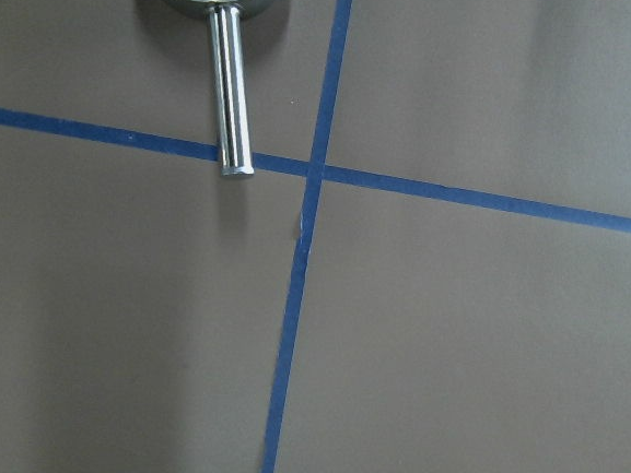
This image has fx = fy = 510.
Q1. Please compute the straight-line distance between the surface at (405, 433) and the surface at (285, 413). Answer in mm.
A1. 82

Q2. Distance of the surface at (405, 433) from the lens in mm?
A2. 342

Q3. is the surface at (537, 462) further away than 200 mm from cam
A3. yes

Q4. Please report the distance between the lens and the surface at (285, 413). Answer in mm.
A4. 334

Q5. At what distance from the camera does the surface at (259, 459) appear in mm?
A5. 333

Q6. What depth would a depth sensor at the camera report for the surface at (296, 318) in mm?
A6. 332

Q7. How far does the surface at (483, 259) lie from the point of view of this shot in mm?
A7. 342

